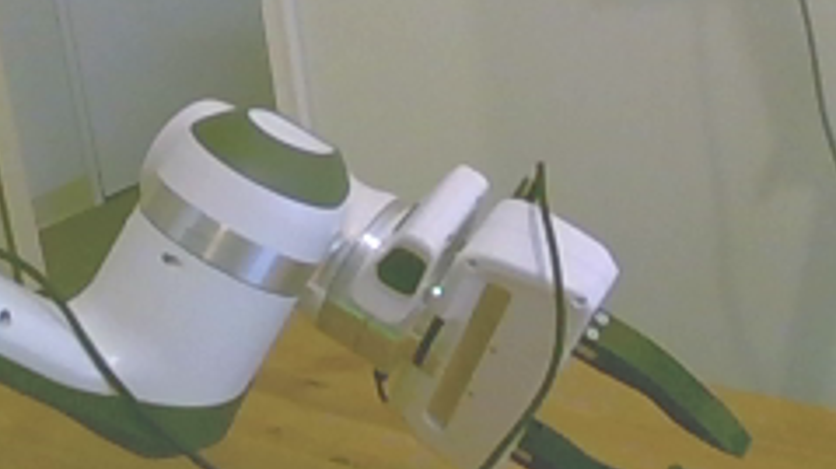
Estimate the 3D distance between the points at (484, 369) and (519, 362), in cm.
2.7
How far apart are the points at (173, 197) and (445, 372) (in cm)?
20.0
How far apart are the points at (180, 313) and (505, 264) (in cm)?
16.1
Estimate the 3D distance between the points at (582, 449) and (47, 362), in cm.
31.1
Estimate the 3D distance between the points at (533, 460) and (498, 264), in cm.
15.9
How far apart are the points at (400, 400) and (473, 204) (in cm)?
15.6
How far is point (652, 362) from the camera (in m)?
0.702
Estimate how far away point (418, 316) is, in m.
0.737
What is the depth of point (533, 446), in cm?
77.3
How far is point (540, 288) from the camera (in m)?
0.682
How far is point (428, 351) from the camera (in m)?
0.741
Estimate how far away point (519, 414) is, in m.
0.752
